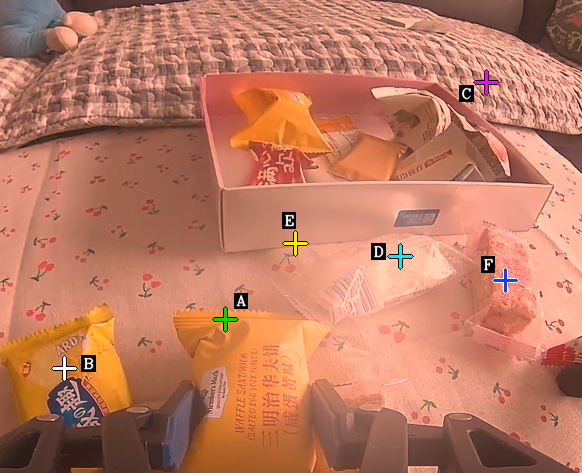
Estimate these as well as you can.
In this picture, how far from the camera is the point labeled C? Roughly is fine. ~0.46 m
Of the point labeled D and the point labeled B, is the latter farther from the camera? No
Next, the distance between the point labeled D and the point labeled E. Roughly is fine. ~0.06 m
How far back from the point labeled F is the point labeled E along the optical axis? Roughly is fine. ~0.04 m
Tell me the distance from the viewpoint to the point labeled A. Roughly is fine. ~0.16 m
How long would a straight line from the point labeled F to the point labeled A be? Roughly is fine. ~0.16 m
